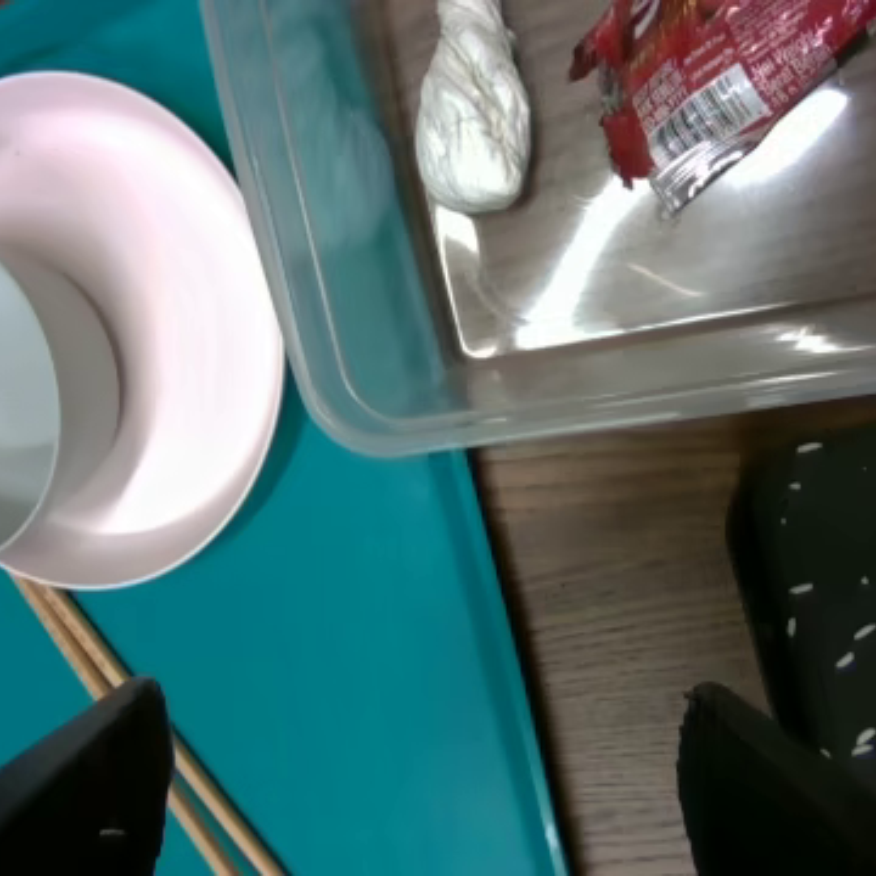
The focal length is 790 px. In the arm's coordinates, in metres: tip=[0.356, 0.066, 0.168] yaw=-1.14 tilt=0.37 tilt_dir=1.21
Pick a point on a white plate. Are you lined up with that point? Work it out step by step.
White plate: at (57, 166)
Spot straight below the gripper: (566, 456)
Error right in the picture ≈ -0.192 m
Error up in the picture ≈ 0.102 m
Picture right, in the arm's axes = (cos(yaw), sin(yaw)) = (cos(-1.14), sin(-1.14)) = (0.418, -0.909)
Picture up, in the arm's axes = (-sin(yaw), cos(yaw)) = (0.909, 0.418)
Move = error right × picture right + error up × picture up = -0.192 × (0.418, -0.909) + 0.102 × (0.909, 0.418) = (0.012, 0.217) m
Target = tip + move = (0.356, 0.066) + (0.012, 0.217) = (0.368, 0.283) m
Distance to move = √(0.012² + 0.217²) = 0.217 m
Lined up (within 0.02 m)? 0.217 ≥ 0.02, so no
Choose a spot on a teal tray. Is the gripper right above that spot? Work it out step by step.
Teal tray: at (322, 643)
Spot straight below the gripper: (566, 456)
Error right in the picture ≈ -0.088 m
Error up in the picture ≈ -0.076 m
Picture right, in the arm's axes = (cos(yaw), sin(yaw)) = (cos(-1.14), sin(-1.14)) = (0.418, -0.909)
Picture up, in the arm's axes = (-sin(yaw), cos(yaw)) = (0.909, 0.418)
Move = error right × picture right + error up × picture up = -0.088 × (0.418, -0.909) + (-0.076) × (0.909, 0.418) = (-0.106, 0.048) m
Target = tip + move = (0.356, 0.066) + (-0.106, 0.048) = (0.250, 0.114) m
Distance to move = √((-0.106)² + 0.048²) = 0.116 m
Lined up (within 0.02 m)? 0.116 ≥ 0.02, so no
